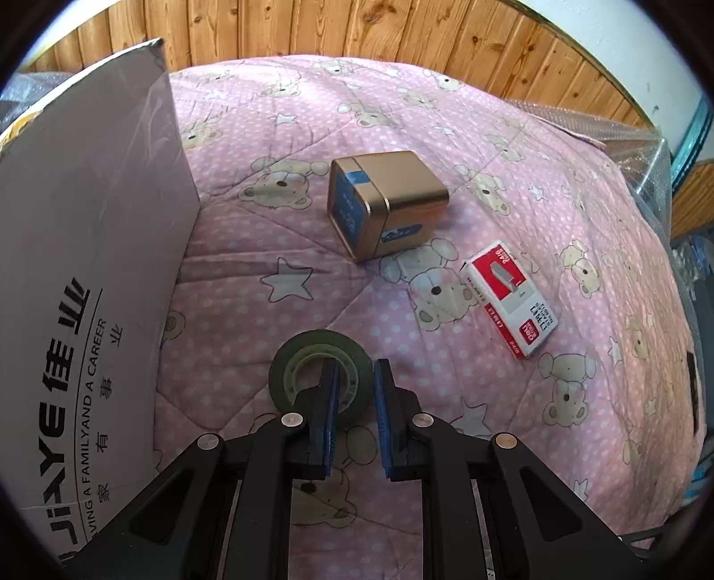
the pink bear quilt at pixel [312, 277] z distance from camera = 0.15m.
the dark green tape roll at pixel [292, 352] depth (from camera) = 0.11m.
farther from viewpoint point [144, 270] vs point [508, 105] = Point [508, 105].
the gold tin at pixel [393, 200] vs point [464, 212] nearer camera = The gold tin at pixel [393, 200].
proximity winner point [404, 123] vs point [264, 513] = Point [264, 513].
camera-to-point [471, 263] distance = 0.16m.
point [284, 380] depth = 0.11m.
